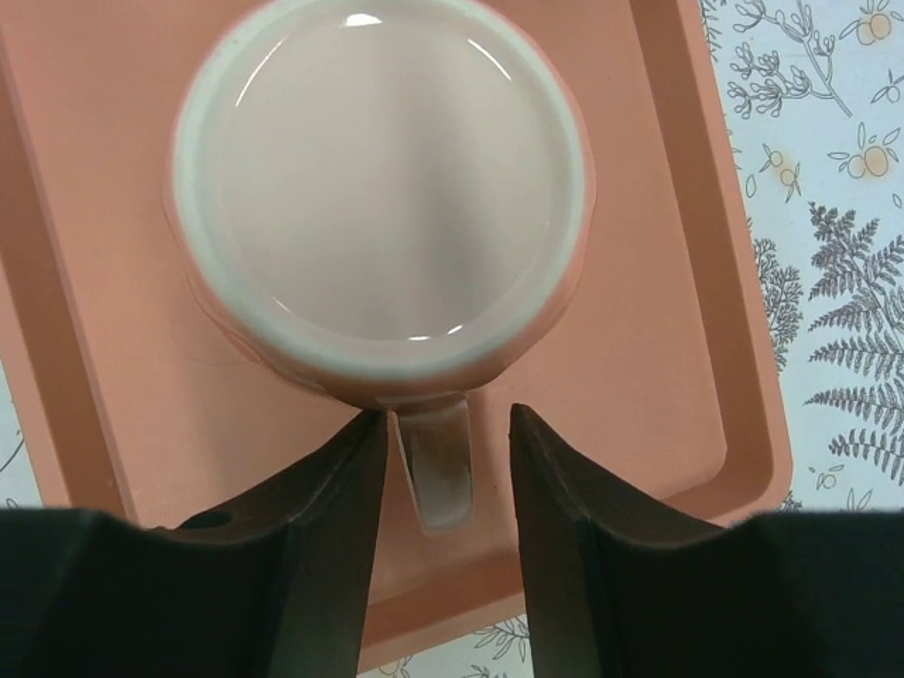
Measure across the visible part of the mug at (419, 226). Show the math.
Physical size ≈ 7.7 cm
Opposite edges: (225, 35), (535, 341)
Apparent size = sqrt((535 - 225)^2 + (341 - 35)^2) = 436 px
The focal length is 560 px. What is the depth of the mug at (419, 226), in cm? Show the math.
Distance from the camera = focal length * physical size / apparent size = 560 * 7.7 / 436 = 9.9 cm
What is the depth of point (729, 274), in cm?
18.7
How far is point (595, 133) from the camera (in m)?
0.20
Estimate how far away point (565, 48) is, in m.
0.20
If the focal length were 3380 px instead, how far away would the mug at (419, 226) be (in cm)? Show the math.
Distance from the camera = focal length * physical size / apparent size = 3380 * 7.7 / 436 = 59.7 cm
